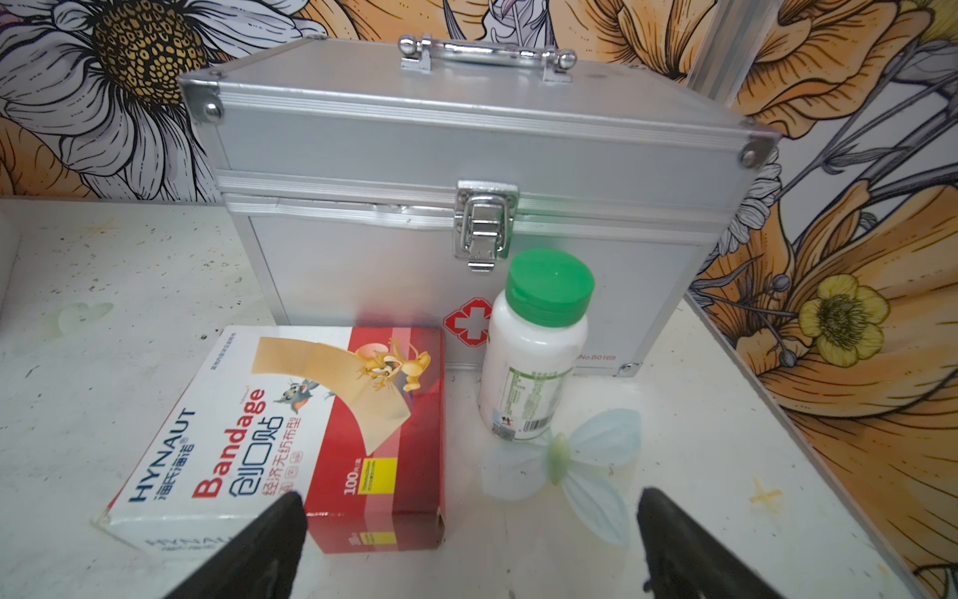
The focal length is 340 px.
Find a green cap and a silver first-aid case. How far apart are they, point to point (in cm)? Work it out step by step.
Green cap: at (550, 287), depth ≈ 15.2 cm
Silver first-aid case: at (466, 171), depth ≈ 15.4 cm
Gap in the image plane ≈ 6.3 cm
Depth gap = 15.4 - 15.2 = 0.2 cm
Total distance = sqrt(gap in the image plane^2 + depth gap^2) = sqrt(6.3^2 + 0.2^2) = 6.3 cm
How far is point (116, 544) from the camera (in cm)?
15.8
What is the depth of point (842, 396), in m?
0.262
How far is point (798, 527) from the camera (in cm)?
18.9
